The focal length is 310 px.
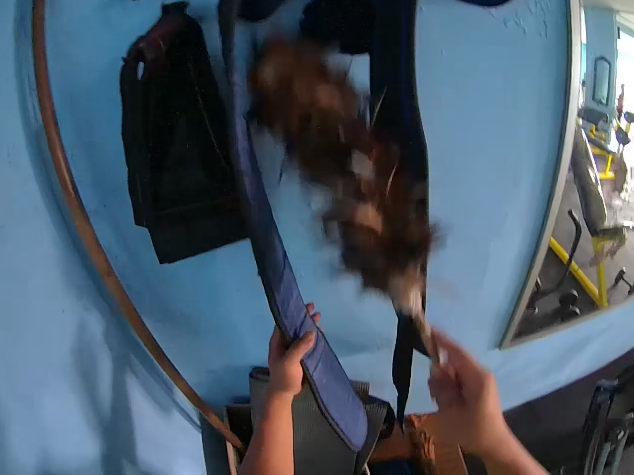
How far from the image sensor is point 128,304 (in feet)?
1.62

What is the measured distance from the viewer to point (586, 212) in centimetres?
142.4

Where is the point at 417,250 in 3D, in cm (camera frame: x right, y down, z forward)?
(9.4, 1.2, 27.6)

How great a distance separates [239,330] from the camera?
0.65m

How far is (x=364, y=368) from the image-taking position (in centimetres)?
73.3

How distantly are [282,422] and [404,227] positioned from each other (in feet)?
1.06

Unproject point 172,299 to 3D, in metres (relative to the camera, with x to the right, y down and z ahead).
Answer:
(-0.316, 0.131, 0.602)

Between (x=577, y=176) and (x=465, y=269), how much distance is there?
1716 mm

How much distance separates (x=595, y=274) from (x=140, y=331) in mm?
2368

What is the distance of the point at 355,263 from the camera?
28.3 centimetres

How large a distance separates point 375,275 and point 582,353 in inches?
58.35

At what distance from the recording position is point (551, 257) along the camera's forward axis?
5.362 feet

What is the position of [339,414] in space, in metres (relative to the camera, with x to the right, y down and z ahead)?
(0.033, 0.300, 0.456)

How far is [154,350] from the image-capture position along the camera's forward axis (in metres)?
0.53

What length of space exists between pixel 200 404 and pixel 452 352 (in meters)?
0.64

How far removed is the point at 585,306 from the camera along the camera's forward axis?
141.3cm

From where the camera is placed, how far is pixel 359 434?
0.49 meters
